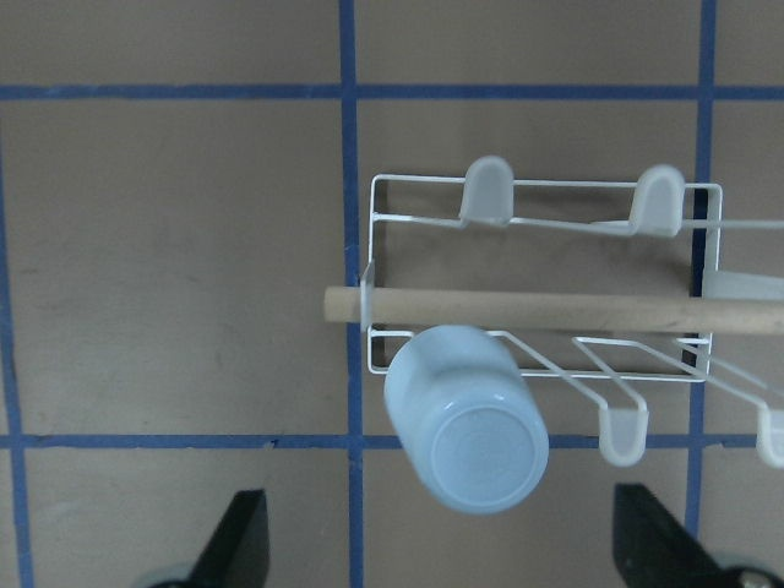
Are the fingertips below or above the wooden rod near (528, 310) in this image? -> below
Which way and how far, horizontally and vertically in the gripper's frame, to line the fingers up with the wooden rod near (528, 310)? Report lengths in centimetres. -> right: 3.9, up: 4.5
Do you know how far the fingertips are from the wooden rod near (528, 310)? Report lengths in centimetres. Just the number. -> 8.6
